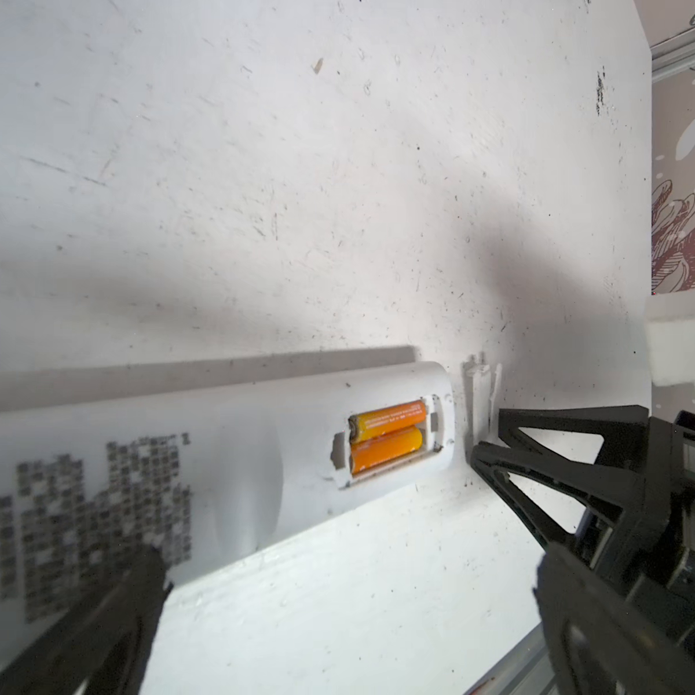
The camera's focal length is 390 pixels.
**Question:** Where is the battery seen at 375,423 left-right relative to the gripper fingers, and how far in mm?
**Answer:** From here, 12 millimeters to the right.

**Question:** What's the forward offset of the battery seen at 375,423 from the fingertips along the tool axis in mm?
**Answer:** Around 58 millimeters to go.

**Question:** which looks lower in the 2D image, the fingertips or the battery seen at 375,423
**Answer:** In the 2D image, the fingertips appear lower than the battery seen at 375,423.

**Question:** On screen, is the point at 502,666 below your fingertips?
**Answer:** Yes.

